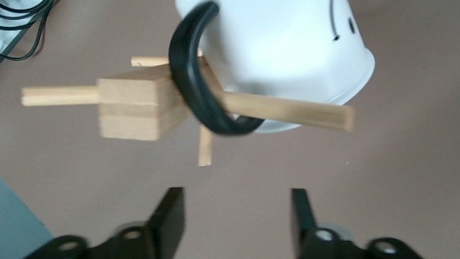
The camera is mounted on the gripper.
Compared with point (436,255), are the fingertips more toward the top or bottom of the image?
The fingertips are nearer the top of the image than point (436,255).

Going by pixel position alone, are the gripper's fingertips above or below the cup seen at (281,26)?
In the image, the gripper's fingertips are below the cup seen at (281,26).

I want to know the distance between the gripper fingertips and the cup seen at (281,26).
Distance is 9.6 centimetres.

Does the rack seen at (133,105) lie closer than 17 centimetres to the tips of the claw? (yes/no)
yes

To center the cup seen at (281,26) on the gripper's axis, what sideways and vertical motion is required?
It's 2.2 centimetres to the right and 9.3 centimetres up in the gripper's frame.

